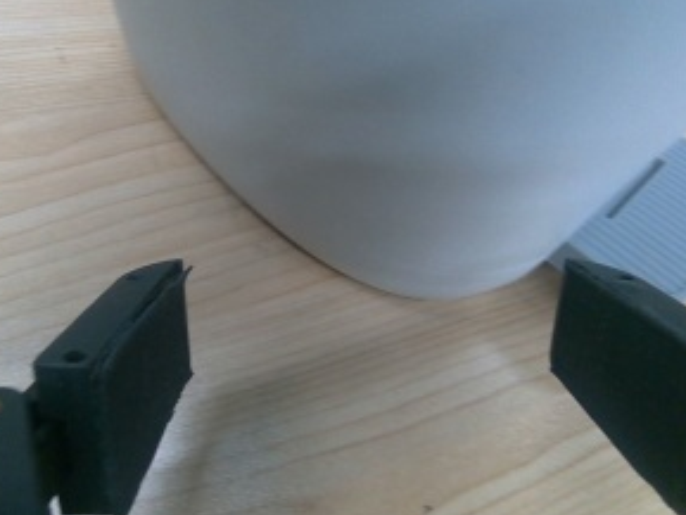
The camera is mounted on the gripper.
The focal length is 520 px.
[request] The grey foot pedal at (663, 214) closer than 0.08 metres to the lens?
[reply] No
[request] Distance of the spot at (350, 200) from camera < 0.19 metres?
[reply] Yes
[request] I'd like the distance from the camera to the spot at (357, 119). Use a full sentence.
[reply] Seen from the camera, the spot at (357, 119) lies at a depth of 0.101 metres.
